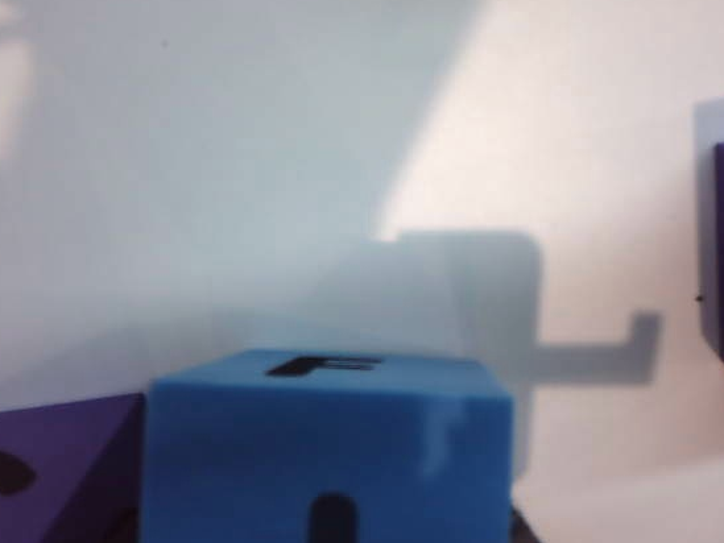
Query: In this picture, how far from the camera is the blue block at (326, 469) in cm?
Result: Approx. 8.0 centimeters.
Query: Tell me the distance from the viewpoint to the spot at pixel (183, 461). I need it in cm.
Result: Approx. 8.1 centimeters.
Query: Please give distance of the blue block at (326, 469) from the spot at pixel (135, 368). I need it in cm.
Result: Approx. 7.2 centimeters.
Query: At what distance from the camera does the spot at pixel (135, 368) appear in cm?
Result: Approx. 13.5 centimeters.
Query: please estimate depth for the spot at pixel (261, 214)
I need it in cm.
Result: Approx. 12.3 centimeters.
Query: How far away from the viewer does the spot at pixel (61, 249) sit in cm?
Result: Approx. 12.6 centimeters.
